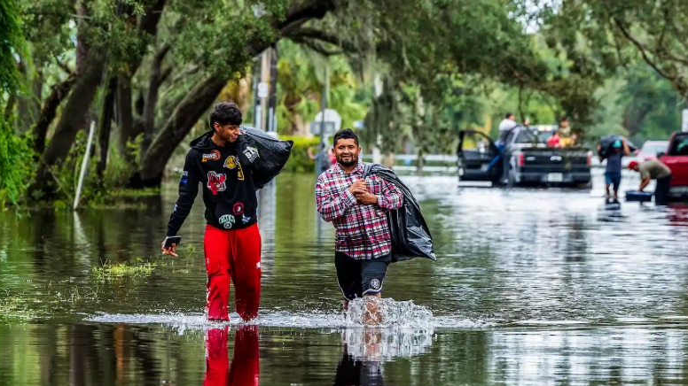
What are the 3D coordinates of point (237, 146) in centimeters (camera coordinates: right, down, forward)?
(-71, -31, 1137)

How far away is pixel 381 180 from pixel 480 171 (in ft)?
121

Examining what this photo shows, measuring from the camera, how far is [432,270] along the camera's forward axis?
17292 mm

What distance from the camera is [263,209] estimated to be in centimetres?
3171

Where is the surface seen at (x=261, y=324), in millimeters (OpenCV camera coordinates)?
(-573, 920, 11856)

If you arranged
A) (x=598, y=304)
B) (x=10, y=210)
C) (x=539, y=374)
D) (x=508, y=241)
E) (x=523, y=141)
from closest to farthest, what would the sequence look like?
(x=539, y=374)
(x=598, y=304)
(x=508, y=241)
(x=10, y=210)
(x=523, y=141)

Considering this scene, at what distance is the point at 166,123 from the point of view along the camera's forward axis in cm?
3732

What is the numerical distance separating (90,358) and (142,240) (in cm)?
1160

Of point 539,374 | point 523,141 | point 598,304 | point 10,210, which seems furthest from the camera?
point 523,141

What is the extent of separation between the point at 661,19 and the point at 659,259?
18795 millimetres

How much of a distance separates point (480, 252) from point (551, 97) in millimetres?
22317

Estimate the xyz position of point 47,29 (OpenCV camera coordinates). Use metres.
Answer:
(-5.22, -2.88, 29.91)

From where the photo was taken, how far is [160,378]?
29.8ft

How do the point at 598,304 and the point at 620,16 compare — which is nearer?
the point at 598,304

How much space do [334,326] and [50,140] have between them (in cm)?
2046

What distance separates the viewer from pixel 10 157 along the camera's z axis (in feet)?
73.2

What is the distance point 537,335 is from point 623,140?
27451 mm

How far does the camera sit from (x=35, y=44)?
30.6 meters

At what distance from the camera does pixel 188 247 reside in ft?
65.3

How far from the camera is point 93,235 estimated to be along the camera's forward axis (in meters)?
22.3

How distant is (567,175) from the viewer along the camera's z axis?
1790 inches

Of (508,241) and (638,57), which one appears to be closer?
(508,241)

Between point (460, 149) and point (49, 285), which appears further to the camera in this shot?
point (460, 149)
